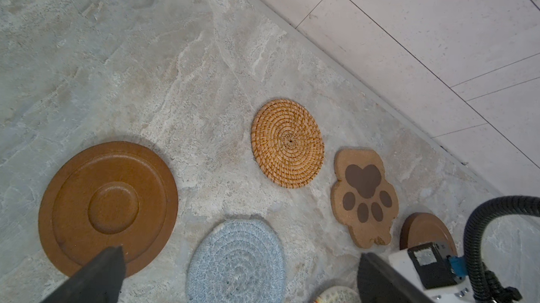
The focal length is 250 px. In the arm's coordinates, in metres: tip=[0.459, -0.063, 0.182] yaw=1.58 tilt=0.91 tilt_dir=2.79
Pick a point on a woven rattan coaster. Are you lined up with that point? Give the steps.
Woven rattan coaster: at (288, 146)
Where the gripper would land if it went straight down: (164, 236)
Gap right in the image ≈ 0.142 m
Gap up in the image ≈ 0.093 m
Image right, in the arm's axes = (cos(yaw), sin(yaw)) = (cos(1.58), sin(1.58)) = (-0.009, 1.000)
Image up, in the arm's axes = (-sin(yaw), cos(yaw)) = (-1.000, -0.009)
Move = gap right × image right + gap up × image up = 0.142 × (-0.009, 1.000) + 0.093 × (-1.000, -0.009) = (-0.094, 0.141) m
Goal = tip + move = (0.459, -0.063) + (-0.094, 0.141) = (0.365, 0.078) m
Distance to move = √((-0.094)² + 0.141²) = 0.169 m
Lined up (within 0.02 m)? 0.169 ≥ 0.02, so no
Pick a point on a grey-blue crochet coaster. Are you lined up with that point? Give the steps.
Grey-blue crochet coaster: at (235, 282)
Where the gripper would land if it went straight down: (164, 236)
Gap right in the image ≈ 0.072 m
Gap up in the image ≈ -0.041 m
Image right, in the arm's axes = (cos(yaw), sin(yaw)) = (cos(1.58), sin(1.58)) = (-0.009, 1.000)
Image up, in the arm's axes = (-sin(yaw), cos(yaw)) = (-1.000, -0.009)
Move = gap right × image right + gap up × image up = 0.072 × (-0.009, 1.000) + (-0.041) × (-1.000, -0.009) = (0.040, 0.072) m
Goal = tip + move = (0.459, -0.063) + (0.040, 0.072) = (0.499, 0.009) m
Distance to move = √(0.040² + 0.072²) = 0.082 m
Lined up (within 0.02 m)? 0.082 ≥ 0.02, so no
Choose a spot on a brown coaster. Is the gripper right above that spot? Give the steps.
Brown coaster: at (111, 195)
Where the gripper would land if it went straight down: (164, 236)
Gap right in the image ≈ -0.050 m
Gap up in the image ≈ 0.033 m
Image right, in the arm's axes = (cos(yaw), sin(yaw)) = (cos(1.58), sin(1.58)) = (-0.009, 1.000)
Image up, in the arm's axes = (-sin(yaw), cos(yaw)) = (-1.000, -0.009)
Move = gap right × image right + gap up × image up = -0.050 × (-0.009, 1.000) + 0.033 × (-1.000, -0.009) = (-0.033, -0.050) m
Goal = tip + move = (0.459, -0.063) + (-0.033, -0.050) = (0.426, -0.113) m
Distance to move = √((-0.033)² + (-0.050)²) = 0.060 m
Lined up (within 0.02 m)? 0.060 ≥ 0.02, so no
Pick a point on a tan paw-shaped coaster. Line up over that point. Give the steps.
Tan paw-shaped coaster: at (363, 198)
Where the gripper would land if it went straight down: (164, 236)
Gap right in the image ≈ 0.260 m
Gap up in the image ≈ 0.037 m
Image right, in the arm's axes = (cos(yaw), sin(yaw)) = (cos(1.58), sin(1.58)) = (-0.009, 1.000)
Image up, in the arm's axes = (-sin(yaw), cos(yaw)) = (-1.000, -0.009)
Move = gap right × image right + gap up × image up = 0.260 × (-0.009, 1.000) + 0.037 × (-1.000, -0.009) = (-0.039, 0.260) m
Goal = tip + move = (0.459, -0.063) + (-0.039, 0.260) = (0.420, 0.197) m
Distance to move = √((-0.039)² + 0.260²) = 0.263 m
Lined up before the move (within 0.02 m)? 0.263 ≥ 0.02, so no
